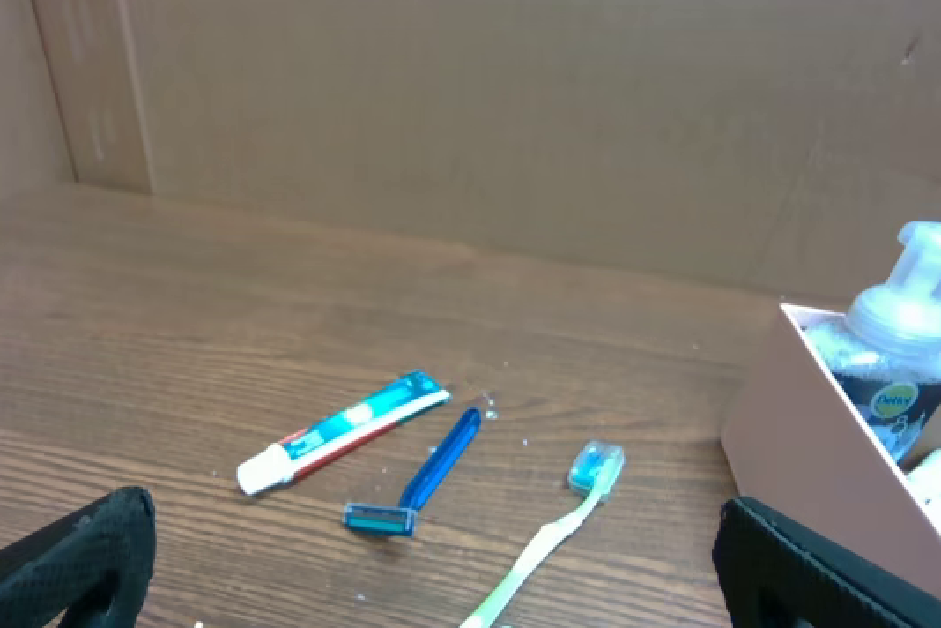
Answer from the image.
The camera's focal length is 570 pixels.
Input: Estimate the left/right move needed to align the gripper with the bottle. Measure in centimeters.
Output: Something like 22.4cm to the right.
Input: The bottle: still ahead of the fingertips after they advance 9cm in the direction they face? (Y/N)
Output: Y
